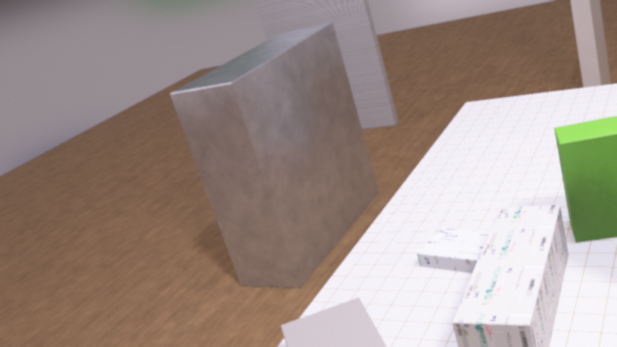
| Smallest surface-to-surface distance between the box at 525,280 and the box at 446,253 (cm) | 0.4 |
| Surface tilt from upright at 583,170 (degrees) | 0 |
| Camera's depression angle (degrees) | 20 |
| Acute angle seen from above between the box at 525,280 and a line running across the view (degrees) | 64 |
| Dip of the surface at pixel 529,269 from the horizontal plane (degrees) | 0 |
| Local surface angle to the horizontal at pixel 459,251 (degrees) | 0 |
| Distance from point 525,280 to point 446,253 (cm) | 14.2 |
